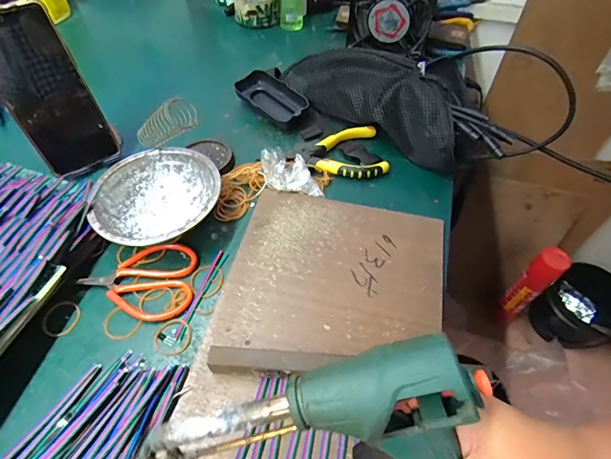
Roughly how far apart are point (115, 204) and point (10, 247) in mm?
99

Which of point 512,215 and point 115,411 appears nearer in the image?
point 115,411

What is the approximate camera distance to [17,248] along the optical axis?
13.39 inches

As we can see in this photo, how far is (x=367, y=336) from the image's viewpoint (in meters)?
0.33

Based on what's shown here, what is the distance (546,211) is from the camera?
89.5 centimetres

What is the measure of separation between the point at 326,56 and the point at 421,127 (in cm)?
16.7

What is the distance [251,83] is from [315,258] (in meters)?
0.31

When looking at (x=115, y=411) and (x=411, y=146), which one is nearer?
(x=115, y=411)

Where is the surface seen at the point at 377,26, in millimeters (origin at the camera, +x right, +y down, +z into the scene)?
(110, -308, 576)

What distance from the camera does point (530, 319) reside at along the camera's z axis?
3.430 ft

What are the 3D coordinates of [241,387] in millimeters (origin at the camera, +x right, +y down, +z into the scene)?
(-51, 127, 304)

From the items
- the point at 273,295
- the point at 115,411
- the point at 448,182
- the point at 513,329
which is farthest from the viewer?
the point at 513,329

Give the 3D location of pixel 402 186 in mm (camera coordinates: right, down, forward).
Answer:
(116, -51, 450)

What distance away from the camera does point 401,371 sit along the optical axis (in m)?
0.18

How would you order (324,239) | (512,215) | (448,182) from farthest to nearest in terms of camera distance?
(512,215) → (448,182) → (324,239)

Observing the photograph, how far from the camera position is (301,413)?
0.19 m

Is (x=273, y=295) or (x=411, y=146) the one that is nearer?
(x=273, y=295)

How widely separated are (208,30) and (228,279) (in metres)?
0.65

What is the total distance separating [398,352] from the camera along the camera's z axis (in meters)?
0.19

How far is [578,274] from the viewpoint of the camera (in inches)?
39.43

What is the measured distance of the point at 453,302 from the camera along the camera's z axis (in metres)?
1.10

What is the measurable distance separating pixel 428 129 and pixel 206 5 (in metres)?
0.58

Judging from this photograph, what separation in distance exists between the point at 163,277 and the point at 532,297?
0.87 meters
